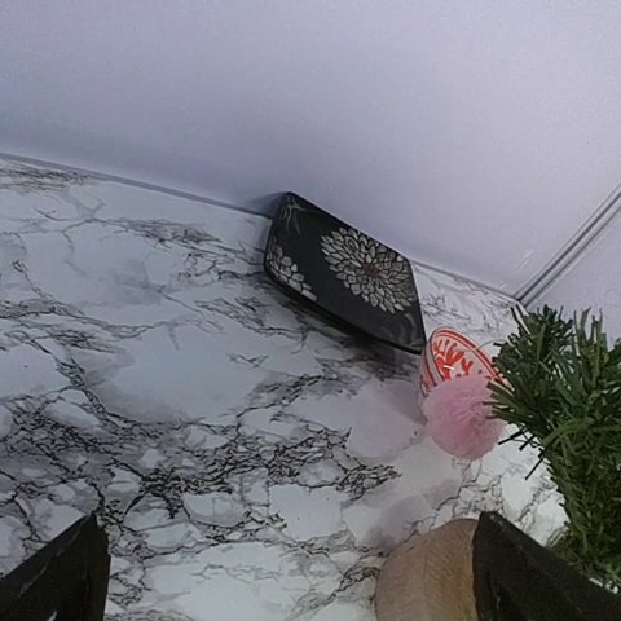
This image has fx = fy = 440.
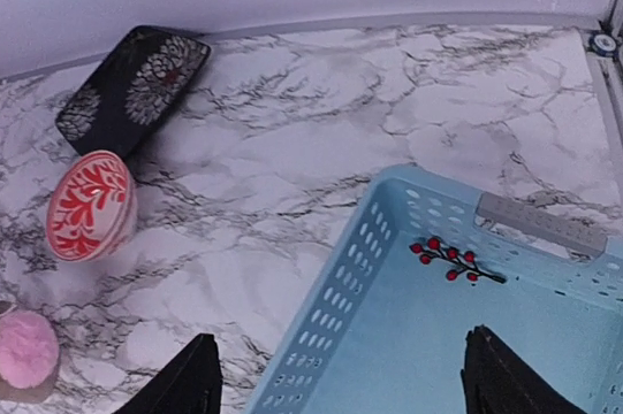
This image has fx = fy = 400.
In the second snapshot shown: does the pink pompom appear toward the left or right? left
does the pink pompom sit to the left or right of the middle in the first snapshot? right
